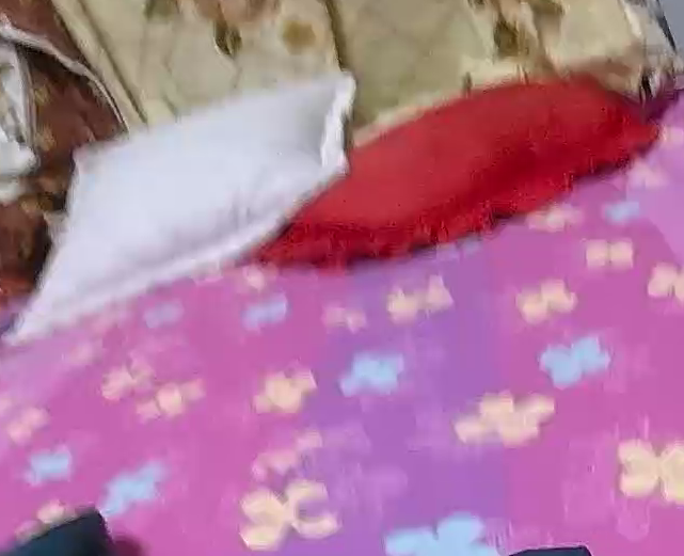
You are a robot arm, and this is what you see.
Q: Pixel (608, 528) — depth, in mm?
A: 212 mm
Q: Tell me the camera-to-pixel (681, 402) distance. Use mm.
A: 265 mm
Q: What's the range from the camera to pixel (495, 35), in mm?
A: 887 mm
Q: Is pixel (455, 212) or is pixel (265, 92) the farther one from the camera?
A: pixel (265, 92)
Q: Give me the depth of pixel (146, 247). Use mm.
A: 688 mm
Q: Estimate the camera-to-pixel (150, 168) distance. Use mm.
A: 797 mm
